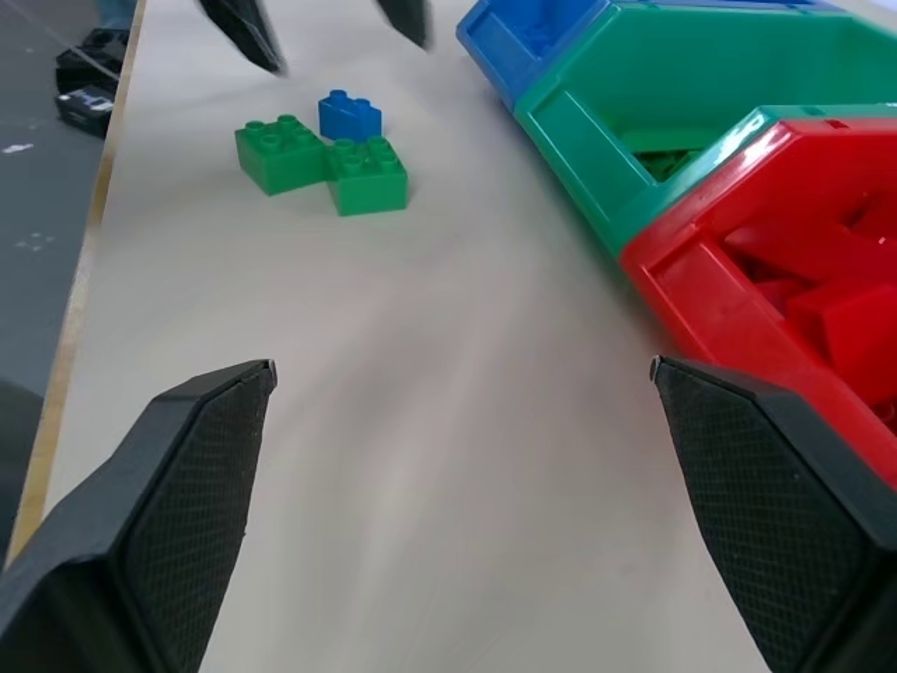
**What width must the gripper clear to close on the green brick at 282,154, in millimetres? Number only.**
41

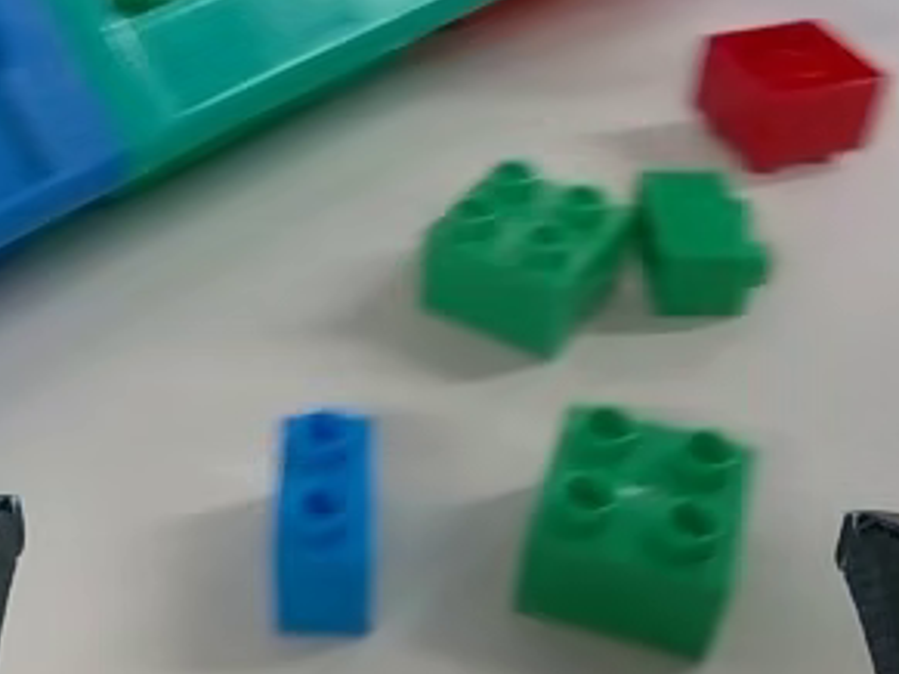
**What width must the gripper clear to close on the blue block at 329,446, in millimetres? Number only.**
15

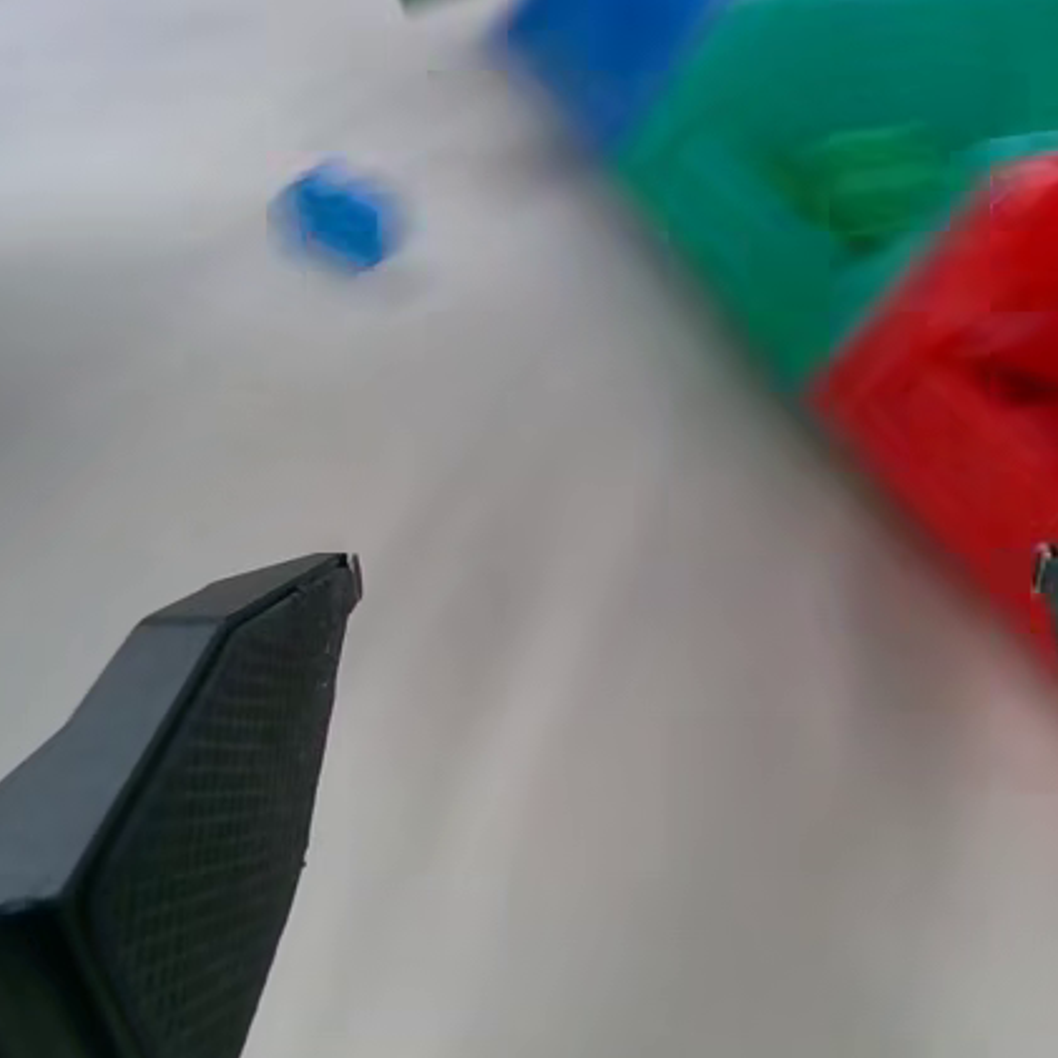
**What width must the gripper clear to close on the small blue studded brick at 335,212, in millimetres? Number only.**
34

